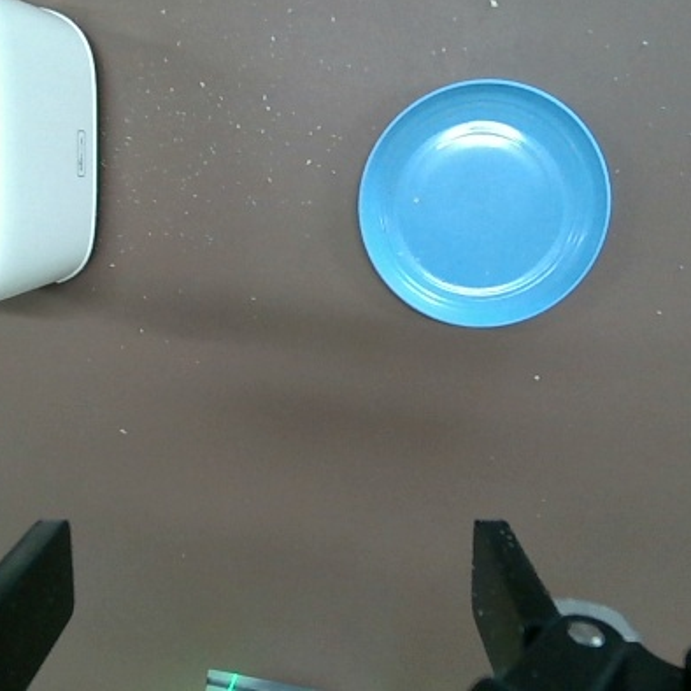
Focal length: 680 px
Determine whether the blue plate located at 484,195 is narrower than 40 cm.
(A) Yes
(B) No
Answer:
(A)
